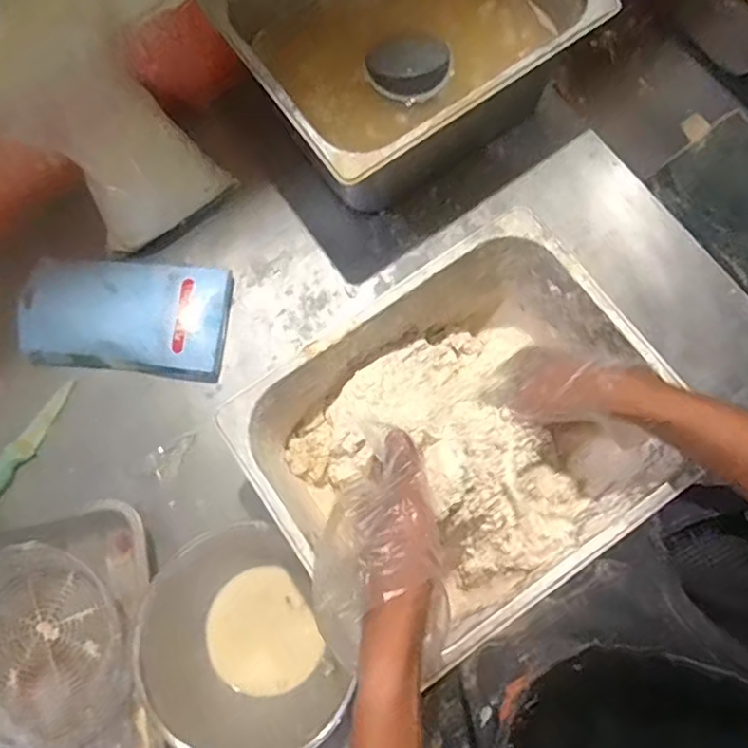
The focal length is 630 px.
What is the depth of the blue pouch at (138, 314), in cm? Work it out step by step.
Endpoints: (17, 305), (227, 327)
Real size: about 22.2 cm
Size in the image = sqrt((227 - 17)^2 + (327 - 305)^2) = 211 px
Distance = focal length * real size / size in the image = 630 * 22.2 / 211 = 66.3 cm
